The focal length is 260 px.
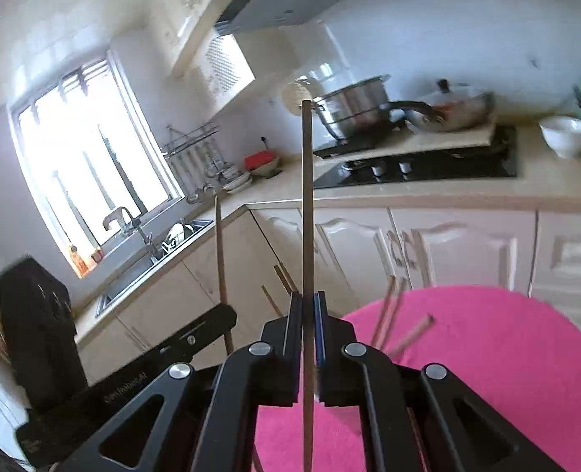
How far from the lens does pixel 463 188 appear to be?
48.0cm

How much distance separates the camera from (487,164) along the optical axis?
0.499 m

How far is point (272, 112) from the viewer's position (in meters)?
1.570

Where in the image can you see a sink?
(147, 261)

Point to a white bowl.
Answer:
(563, 133)

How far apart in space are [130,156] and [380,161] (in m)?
1.601

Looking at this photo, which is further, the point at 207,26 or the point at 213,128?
the point at 213,128

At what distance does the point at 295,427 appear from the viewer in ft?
1.015

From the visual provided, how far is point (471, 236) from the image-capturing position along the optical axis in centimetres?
51.1

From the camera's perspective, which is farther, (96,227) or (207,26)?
(96,227)

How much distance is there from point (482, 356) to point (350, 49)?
1242 millimetres

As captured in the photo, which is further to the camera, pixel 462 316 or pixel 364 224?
pixel 364 224

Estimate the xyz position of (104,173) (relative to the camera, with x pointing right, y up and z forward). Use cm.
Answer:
(-126.2, 41.5, 136.8)

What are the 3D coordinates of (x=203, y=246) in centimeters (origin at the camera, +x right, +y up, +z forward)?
(-40.6, -5.1, 116.0)

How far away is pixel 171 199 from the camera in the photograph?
1.660 meters

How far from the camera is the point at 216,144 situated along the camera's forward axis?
170.2 cm

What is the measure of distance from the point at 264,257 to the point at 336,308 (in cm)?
47.5

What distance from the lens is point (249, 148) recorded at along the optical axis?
6.024 feet

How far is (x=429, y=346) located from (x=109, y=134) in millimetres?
1993
